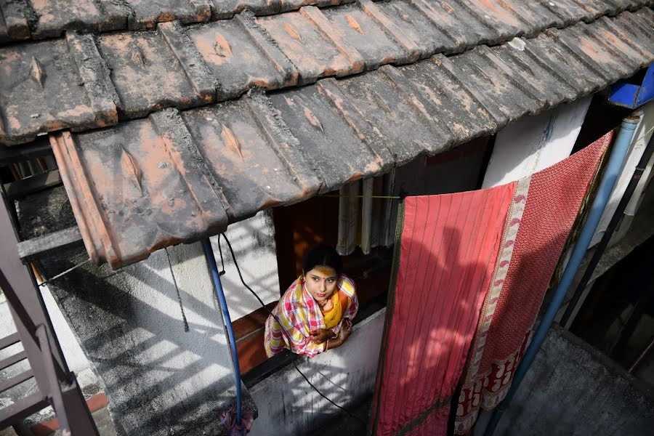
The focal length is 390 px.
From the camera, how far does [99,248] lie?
1.35 m

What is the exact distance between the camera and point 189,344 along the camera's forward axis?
290cm

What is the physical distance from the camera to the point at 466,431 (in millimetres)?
5375

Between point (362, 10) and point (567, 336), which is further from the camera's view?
point (567, 336)

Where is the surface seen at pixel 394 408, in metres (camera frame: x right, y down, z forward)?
(0.72, 2.03, 4.20)

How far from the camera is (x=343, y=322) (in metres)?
4.01

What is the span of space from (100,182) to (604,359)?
720 centimetres

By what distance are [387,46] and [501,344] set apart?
3693 mm

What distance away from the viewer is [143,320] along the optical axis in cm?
257

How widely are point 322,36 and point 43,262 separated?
1876 millimetres

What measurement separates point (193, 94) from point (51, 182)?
83cm

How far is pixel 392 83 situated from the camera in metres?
2.20

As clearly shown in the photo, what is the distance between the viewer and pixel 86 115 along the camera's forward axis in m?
1.55

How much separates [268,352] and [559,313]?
683 cm

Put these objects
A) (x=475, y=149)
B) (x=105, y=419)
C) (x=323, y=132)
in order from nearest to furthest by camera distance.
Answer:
(x=323, y=132), (x=475, y=149), (x=105, y=419)

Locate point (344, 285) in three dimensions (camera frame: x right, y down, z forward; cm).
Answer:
(17, 64, 371)

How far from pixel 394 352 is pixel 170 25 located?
10.1 ft

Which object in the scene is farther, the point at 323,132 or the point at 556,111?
the point at 556,111

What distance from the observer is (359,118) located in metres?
1.96

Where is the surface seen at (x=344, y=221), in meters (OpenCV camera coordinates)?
(0.17, 0.04, 3.85)

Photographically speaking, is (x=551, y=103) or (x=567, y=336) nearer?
(x=551, y=103)

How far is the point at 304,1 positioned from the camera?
236 cm

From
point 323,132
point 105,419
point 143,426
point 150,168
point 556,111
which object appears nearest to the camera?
point 150,168
